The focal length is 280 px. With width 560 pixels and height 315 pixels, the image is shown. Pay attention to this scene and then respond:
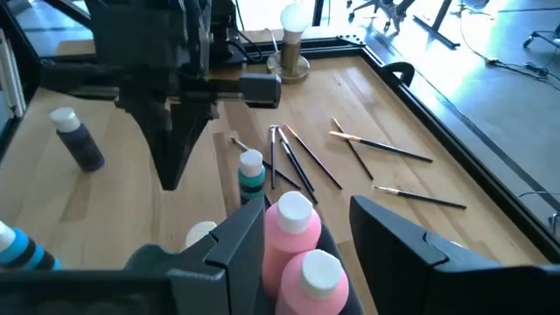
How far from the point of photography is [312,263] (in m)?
0.19

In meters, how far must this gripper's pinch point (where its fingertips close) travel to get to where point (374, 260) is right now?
0.03

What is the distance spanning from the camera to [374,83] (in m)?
0.65

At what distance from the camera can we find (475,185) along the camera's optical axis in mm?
462

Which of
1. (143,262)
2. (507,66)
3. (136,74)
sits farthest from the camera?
(507,66)

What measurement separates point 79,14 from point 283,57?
0.38 m

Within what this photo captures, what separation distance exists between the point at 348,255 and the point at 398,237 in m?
0.32

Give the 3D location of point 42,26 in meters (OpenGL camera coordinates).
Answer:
(-2.137, 1.145, -2.462)

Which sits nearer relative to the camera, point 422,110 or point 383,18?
point 422,110

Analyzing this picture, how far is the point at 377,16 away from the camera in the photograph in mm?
3147

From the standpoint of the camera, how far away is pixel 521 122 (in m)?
2.03

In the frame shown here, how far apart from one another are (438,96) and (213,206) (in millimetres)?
2265

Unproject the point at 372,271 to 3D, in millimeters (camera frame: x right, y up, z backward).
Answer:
(26, -35, -86)

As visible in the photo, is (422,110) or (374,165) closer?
(374,165)

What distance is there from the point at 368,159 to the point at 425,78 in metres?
2.24

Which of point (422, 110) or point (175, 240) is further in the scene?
point (422, 110)

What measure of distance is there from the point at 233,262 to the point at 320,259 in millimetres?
140

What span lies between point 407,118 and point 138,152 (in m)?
0.50

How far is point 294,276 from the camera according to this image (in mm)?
202

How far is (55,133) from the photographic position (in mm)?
476

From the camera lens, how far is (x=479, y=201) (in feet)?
1.45

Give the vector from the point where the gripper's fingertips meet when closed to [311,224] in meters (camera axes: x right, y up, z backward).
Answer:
(0.010, -0.035, -0.119)

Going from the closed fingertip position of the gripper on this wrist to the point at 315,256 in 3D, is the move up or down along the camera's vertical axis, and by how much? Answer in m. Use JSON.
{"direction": "down", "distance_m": 0.048}

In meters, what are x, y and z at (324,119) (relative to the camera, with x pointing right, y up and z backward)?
(0.073, 0.074, -0.550)

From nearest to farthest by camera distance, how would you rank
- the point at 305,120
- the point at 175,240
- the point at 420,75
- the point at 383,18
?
the point at 175,240 → the point at 305,120 → the point at 420,75 → the point at 383,18

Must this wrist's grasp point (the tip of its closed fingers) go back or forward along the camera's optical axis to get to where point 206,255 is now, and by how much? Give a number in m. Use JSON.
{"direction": "back", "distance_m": 0.047}

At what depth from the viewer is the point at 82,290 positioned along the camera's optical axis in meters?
0.03
